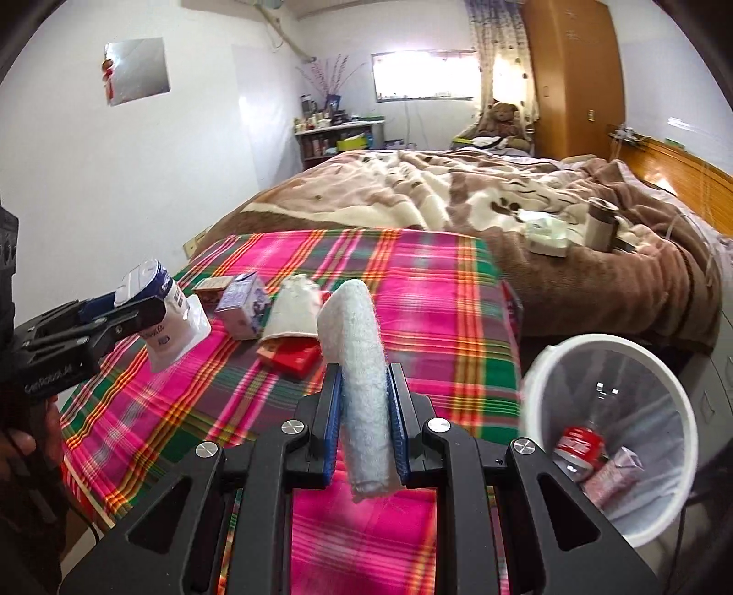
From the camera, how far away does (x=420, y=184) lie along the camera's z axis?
80.7 cm

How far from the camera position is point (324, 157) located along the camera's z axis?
7.469ft

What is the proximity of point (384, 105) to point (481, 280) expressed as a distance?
101.62 inches

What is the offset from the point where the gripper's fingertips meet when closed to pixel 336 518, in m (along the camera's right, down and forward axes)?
(-0.017, 0.111, 0.023)

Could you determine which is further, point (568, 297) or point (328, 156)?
point (328, 156)

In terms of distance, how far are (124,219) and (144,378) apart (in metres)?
1.126

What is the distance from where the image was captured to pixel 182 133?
1.102 m

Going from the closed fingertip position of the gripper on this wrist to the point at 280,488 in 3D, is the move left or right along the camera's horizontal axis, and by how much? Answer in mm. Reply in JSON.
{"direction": "left", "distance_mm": 19}

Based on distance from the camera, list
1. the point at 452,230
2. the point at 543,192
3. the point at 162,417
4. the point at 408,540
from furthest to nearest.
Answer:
the point at 543,192 > the point at 452,230 > the point at 162,417 > the point at 408,540

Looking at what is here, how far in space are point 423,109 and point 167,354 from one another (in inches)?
109.01

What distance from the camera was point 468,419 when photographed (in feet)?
0.675

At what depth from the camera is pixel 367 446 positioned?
92 mm

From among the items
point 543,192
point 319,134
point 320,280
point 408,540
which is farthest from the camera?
point 319,134

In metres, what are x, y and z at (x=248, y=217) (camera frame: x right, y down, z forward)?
(-0.313, -0.247, 0.734)

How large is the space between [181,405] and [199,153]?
5.192ft

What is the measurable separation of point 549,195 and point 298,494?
2.997 feet

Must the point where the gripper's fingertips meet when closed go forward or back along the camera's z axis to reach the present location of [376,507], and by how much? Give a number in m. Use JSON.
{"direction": "forward", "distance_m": 0.028}

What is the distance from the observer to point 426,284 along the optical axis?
1.176 ft

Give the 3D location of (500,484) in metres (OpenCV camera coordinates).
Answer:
(0.041, 0.053, 0.062)

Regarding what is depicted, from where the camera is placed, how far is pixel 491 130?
1912 millimetres

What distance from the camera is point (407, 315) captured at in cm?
31.6

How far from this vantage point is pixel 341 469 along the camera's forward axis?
18.4cm

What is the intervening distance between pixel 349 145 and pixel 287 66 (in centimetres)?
100.8

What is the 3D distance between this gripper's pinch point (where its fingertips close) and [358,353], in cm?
2.3

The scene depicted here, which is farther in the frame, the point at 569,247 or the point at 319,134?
the point at 319,134

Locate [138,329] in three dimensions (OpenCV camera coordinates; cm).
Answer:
(-13.5, 1.6, 13.4)

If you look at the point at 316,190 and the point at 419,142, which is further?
the point at 419,142
